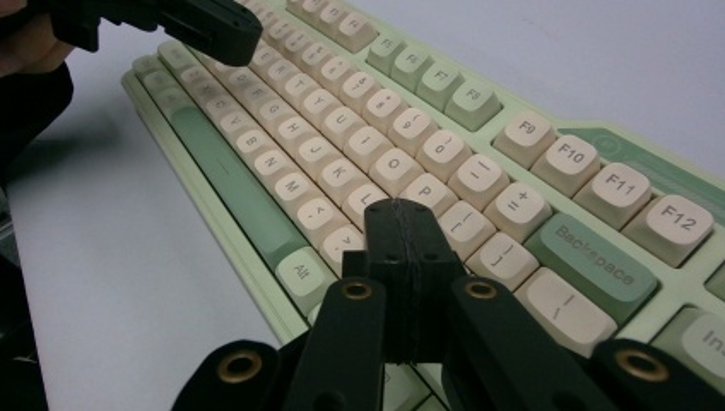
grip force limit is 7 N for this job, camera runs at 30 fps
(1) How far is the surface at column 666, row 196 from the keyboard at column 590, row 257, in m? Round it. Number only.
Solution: 0.03
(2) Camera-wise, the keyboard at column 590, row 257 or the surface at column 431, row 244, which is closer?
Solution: surface at column 431, row 244
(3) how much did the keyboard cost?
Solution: Can't tell the price from a photo.
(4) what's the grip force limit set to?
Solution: 7 N
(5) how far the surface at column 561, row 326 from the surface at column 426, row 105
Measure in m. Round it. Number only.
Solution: 0.11
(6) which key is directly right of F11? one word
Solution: F12
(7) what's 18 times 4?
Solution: 72
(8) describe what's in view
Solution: A green and cream keyboard sits on a pale surface, with a black gripper in the foreground and another black tool held by a hand at upper left.
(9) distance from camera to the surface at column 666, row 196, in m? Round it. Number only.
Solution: 0.12
